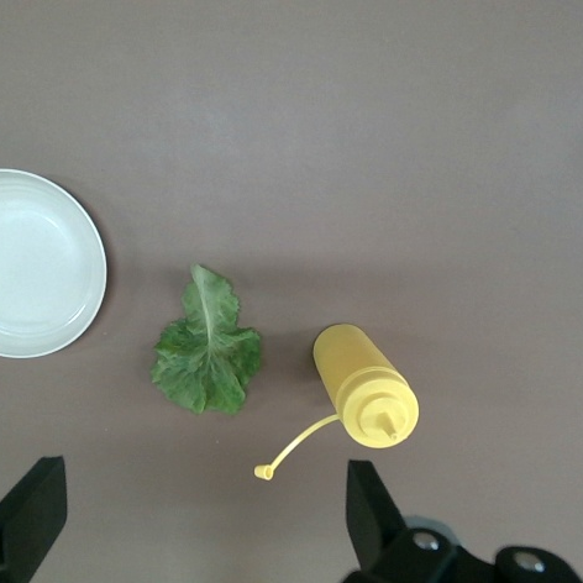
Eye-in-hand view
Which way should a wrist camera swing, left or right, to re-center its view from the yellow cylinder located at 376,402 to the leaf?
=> left
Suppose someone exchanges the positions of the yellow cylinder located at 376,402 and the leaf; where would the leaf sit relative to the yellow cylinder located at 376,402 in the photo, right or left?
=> right
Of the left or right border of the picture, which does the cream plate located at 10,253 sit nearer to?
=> left
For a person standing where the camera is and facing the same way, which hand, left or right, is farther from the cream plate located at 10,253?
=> right
